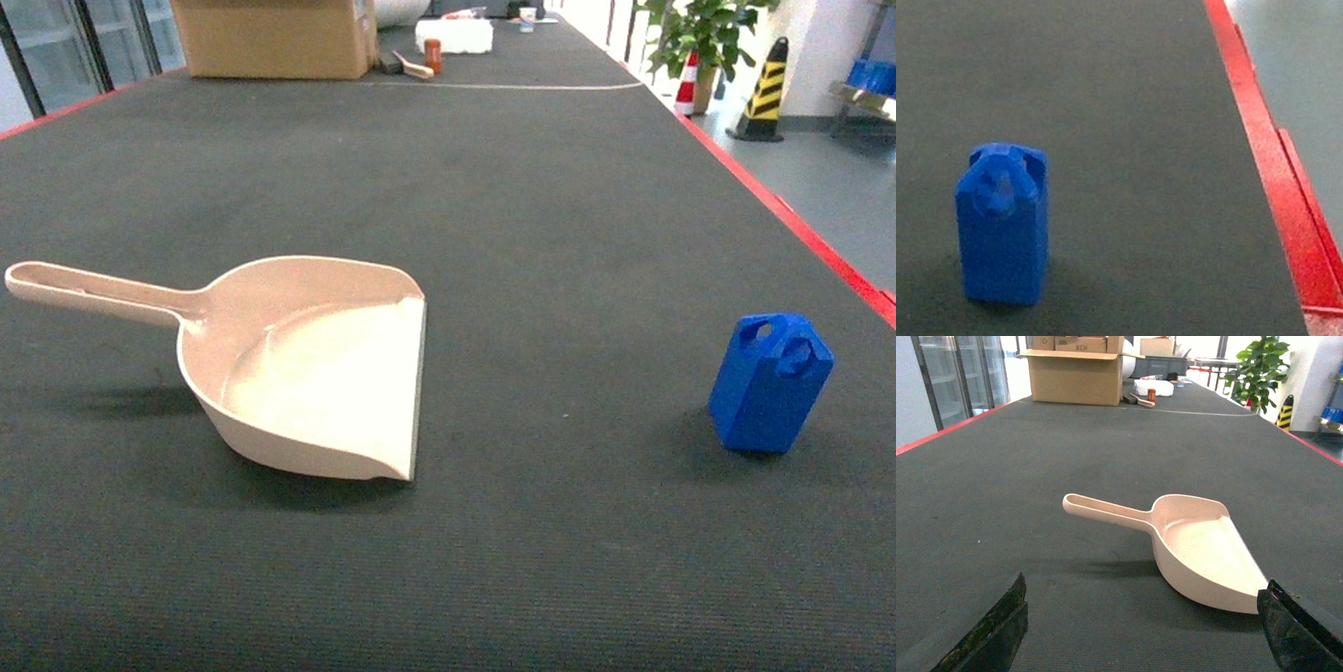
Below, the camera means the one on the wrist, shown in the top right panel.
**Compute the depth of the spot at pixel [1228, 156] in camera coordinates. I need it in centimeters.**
52.9 cm

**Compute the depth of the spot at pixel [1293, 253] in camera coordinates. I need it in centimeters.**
43.7 cm

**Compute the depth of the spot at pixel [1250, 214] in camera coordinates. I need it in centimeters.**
46.2 cm

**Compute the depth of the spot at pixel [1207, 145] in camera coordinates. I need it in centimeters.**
54.4 cm

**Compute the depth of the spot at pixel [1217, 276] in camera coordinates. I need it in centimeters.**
40.5 cm

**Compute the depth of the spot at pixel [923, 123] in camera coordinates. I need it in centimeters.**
55.4 cm

